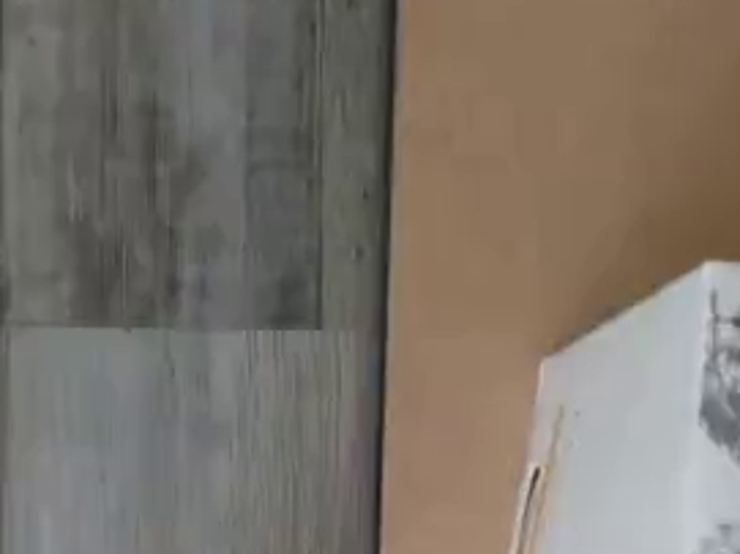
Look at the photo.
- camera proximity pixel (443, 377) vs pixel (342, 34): pixel (443, 377)
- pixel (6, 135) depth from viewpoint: 440 mm
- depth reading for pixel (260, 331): 436 mm
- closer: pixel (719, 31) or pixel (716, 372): pixel (716, 372)
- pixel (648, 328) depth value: 216 mm
